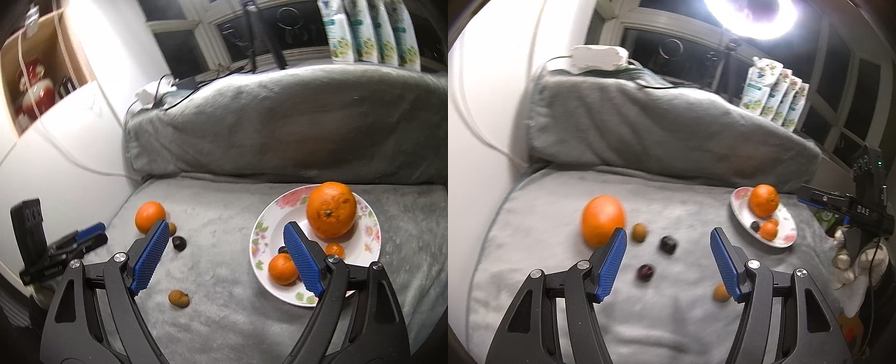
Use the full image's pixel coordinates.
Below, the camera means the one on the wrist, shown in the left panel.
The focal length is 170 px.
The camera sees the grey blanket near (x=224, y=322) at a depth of 16.0 centimeters.
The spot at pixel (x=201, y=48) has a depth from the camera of 80.9 centimeters.
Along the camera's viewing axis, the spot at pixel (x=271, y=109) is 22.6 centimeters out.
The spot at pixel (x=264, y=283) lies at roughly 16.6 centimeters from the camera.
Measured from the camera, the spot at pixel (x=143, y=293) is 22.4 centimeters away.
